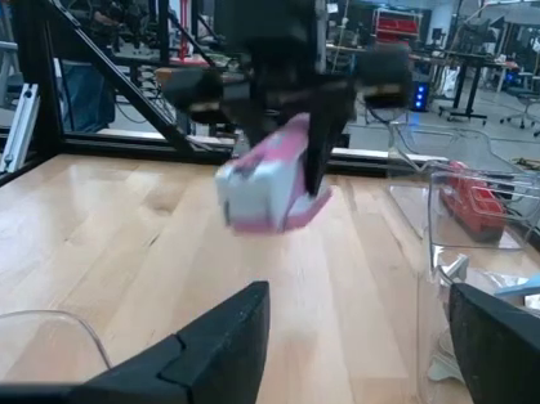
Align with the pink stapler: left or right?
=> Left
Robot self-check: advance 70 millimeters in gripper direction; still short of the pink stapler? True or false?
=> True
